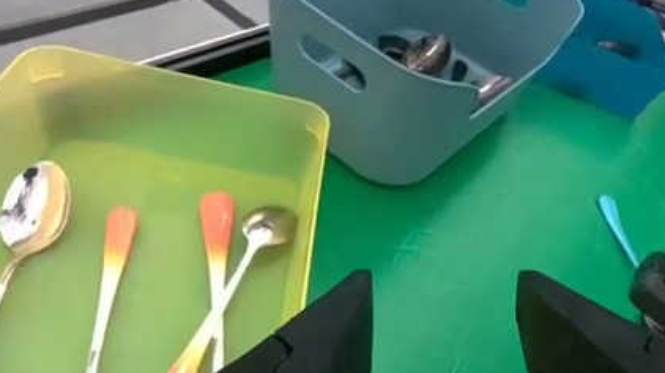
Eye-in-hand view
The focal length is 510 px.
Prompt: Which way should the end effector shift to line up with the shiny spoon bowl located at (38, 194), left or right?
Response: left

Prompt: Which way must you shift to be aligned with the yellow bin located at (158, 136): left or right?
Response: left

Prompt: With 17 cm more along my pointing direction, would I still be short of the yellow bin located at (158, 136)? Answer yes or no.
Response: Yes.

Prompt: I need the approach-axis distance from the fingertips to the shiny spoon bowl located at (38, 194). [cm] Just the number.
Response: 17.5

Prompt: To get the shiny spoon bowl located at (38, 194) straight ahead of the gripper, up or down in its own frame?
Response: down

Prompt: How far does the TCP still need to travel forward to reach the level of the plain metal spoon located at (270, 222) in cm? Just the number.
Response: 21.6

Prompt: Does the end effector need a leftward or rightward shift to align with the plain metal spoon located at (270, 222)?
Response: left

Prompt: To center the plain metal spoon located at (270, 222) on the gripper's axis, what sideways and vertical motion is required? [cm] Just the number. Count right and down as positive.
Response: (-9.6, 7.1)

